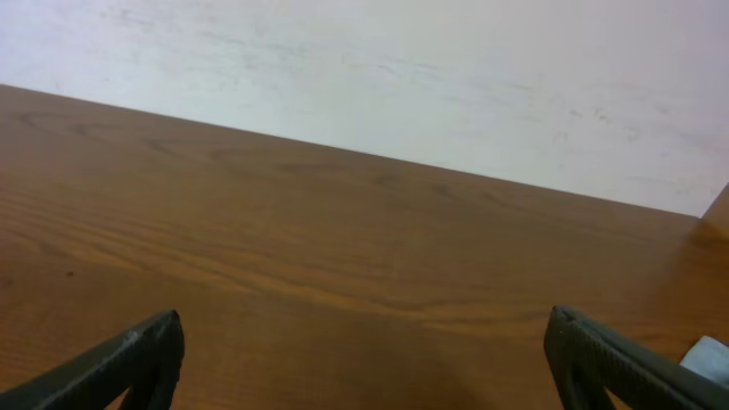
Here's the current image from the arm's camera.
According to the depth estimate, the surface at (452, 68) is 534 mm from the camera.
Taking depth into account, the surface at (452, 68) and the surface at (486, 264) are 291 mm apart.
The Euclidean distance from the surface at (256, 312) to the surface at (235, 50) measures 418 mm.
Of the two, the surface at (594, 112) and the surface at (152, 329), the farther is the surface at (594, 112).
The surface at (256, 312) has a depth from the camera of 301 mm.
